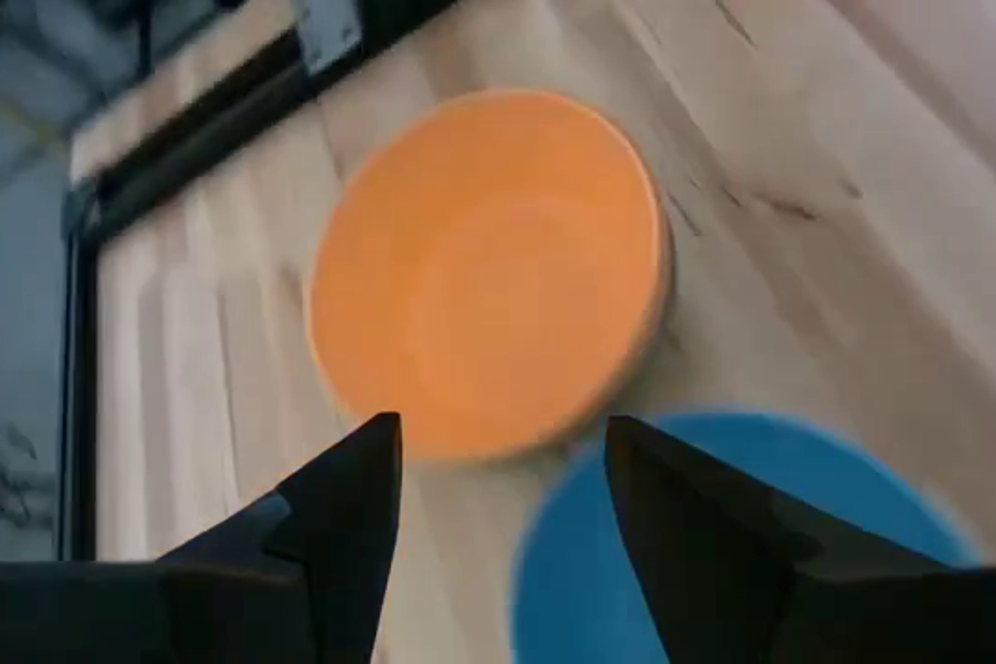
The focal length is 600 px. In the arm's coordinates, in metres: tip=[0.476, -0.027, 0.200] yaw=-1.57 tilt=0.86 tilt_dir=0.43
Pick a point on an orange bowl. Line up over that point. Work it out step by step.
Orange bowl: at (489, 284)
Going straight down, the gripper lands at: (665, 537)
Error right in the image ≈ -0.063 m
Error up in the image ≈ 0.121 m
Image right, in the arm's axes = (cos(yaw), sin(yaw)) = (cos(-1.57), sin(-1.57)) = (0.001, -1.000)
Image up, in the arm's axes = (-sin(yaw), cos(yaw)) = (1.000, 0.001)
Move = error right · image right + error up · image up = -0.063 · (0.001, -1.000) + 0.121 · (1.000, 0.001) = (0.121, 0.063) m
New position = tip + move = (0.476, -0.027) + (0.121, 0.063) = (0.597, 0.036) m
Distance to move = √(0.121² + 0.063²) = 0.136 m
Already lined up (within 0.02 m)? 0.136 ≥ 0.02, so no
